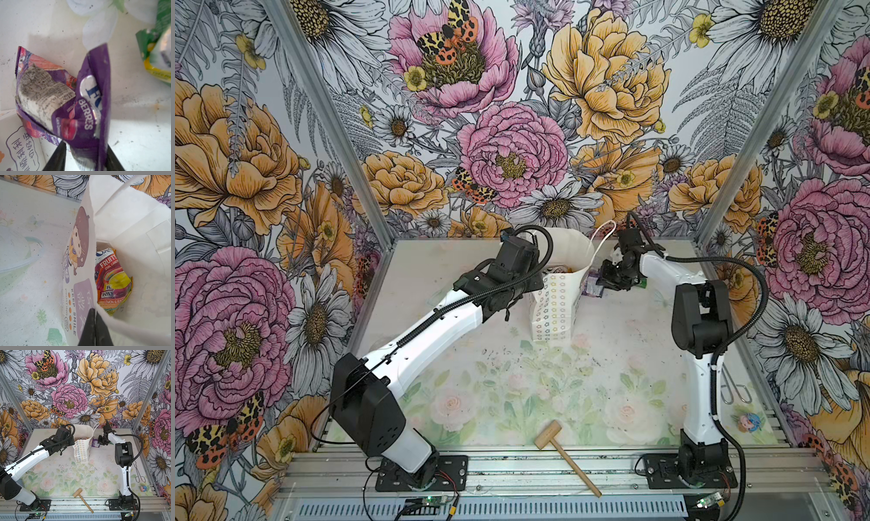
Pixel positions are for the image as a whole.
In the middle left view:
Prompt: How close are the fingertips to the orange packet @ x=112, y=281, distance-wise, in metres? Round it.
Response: 0.14 m

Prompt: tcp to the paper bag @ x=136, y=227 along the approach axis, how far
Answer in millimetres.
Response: 152 mm

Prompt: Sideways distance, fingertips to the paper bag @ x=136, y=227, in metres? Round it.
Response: right 0.09 m

